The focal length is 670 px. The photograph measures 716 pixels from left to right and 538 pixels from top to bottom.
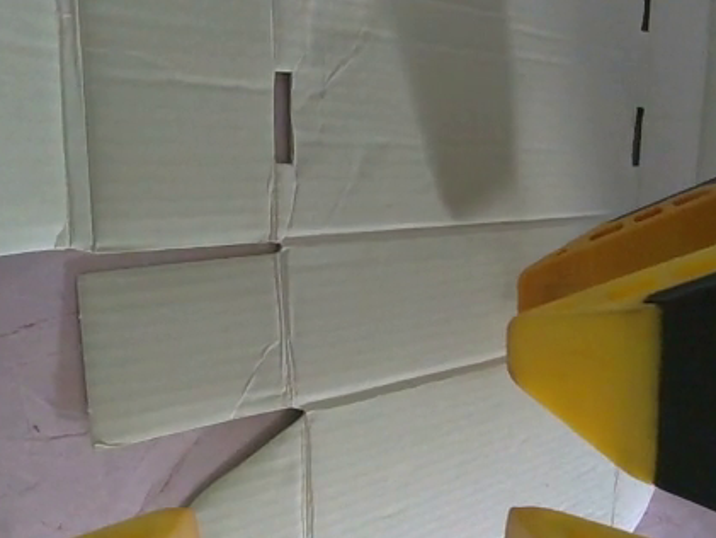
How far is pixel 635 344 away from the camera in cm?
12.3

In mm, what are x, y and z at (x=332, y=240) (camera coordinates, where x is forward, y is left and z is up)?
(161, 6, 7)

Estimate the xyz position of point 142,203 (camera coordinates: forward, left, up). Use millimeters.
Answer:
(131, 43, 13)

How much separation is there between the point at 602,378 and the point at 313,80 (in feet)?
0.294

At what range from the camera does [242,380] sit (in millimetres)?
149

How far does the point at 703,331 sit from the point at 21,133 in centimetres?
12.5

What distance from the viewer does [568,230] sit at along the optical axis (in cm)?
21.9

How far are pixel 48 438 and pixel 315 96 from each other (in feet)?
0.301

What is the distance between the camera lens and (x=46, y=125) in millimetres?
119

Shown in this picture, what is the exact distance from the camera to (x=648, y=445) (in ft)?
0.409

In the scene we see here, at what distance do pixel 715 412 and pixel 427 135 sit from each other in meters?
0.095

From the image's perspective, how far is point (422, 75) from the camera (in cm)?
17.3

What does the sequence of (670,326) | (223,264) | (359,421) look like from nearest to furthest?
1. (670,326)
2. (223,264)
3. (359,421)

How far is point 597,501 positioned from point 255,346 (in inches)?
6.47

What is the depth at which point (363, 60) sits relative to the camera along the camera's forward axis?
161mm

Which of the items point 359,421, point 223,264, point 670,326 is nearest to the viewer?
point 670,326

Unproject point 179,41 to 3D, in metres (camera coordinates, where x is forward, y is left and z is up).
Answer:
(0.133, 0.035, 0.045)

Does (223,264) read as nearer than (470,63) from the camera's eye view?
Yes

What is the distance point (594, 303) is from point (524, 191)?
74 millimetres

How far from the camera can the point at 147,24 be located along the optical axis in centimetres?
12.9

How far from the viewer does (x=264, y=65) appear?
0.476ft

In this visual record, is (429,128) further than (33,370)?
Yes

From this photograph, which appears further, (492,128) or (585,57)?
(585,57)
